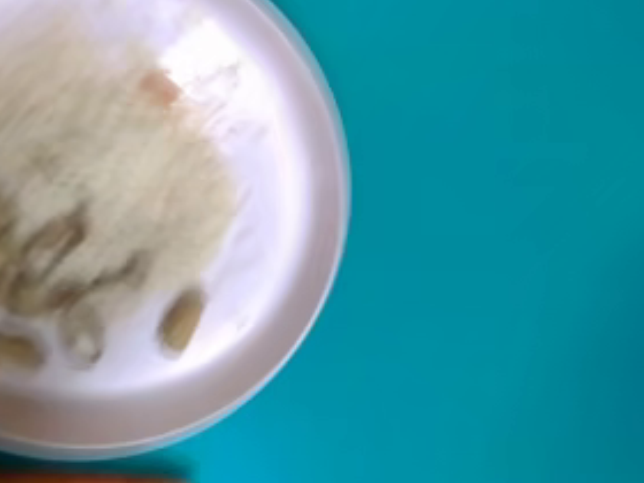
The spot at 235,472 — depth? The depth is 31.4 centimetres.
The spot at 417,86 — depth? The depth is 29.7 centimetres.
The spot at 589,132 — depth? The depth is 32.2 centimetres.
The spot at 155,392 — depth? The depth is 28.7 centimetres.
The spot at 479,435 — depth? The depth is 34.3 centimetres.
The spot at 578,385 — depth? The depth is 35.0 centimetres.
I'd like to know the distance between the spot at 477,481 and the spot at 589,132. I get 15.9 centimetres.
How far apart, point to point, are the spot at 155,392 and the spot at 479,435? Just about 14.8 centimetres.
